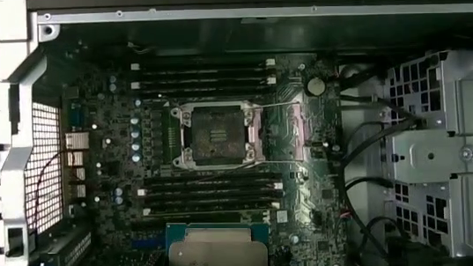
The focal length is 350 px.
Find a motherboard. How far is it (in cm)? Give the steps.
Position in the image: (220, 138)
Endpoints: (70, 173), (327, 171)
Apparent span = √((327 − 70)² + (173 − 171)²) = 257 px
True span ≈ 28.6 cm
Depth = focal length × true span / apparent span = 350 × 28.6 / 257 = 38.9 cm
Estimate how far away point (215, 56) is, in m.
0.394
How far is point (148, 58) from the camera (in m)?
0.392
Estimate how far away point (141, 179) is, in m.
0.390
